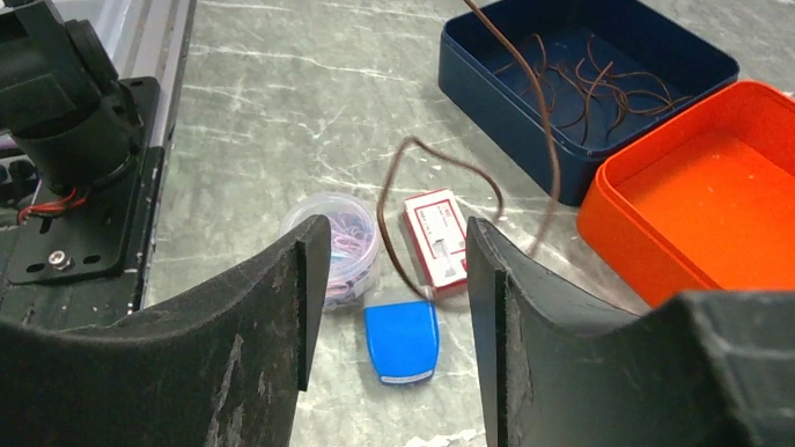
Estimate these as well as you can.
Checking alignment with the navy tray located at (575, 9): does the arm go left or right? Right.
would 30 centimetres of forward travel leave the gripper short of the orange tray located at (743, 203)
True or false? False.
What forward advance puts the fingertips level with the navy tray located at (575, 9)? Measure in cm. 37.2 centimetres.
